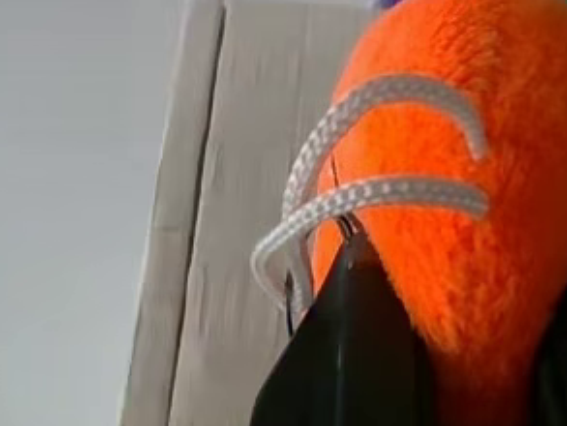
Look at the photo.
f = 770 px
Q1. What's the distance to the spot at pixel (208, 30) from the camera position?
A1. Roughly 35.9 centimeters from the viewpoint.

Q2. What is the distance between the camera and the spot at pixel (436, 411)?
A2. Depth: 6.6 centimeters.

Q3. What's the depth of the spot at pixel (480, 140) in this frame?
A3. 6.5 centimeters.

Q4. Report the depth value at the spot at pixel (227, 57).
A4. Looks like 35.2 centimeters.

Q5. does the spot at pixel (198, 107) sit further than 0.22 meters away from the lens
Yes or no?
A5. yes

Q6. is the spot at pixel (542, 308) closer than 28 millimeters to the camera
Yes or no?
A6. no

